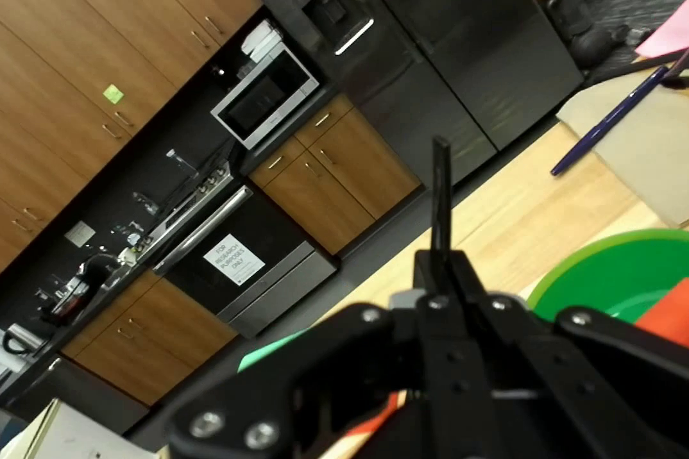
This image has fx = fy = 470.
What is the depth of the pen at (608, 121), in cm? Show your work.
True size: about 14.0 cm
Edges: (553, 175), (666, 67)
Size in pixels = sqrt((666 - 553)^2 + (175 - 67)^2) = 156 px
Distance = focal length * true size / size in pixels = 470 * 14.0 / 156 = 42.2 cm
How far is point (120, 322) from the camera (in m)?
2.99
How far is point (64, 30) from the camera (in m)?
2.36
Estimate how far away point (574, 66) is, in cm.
229.1
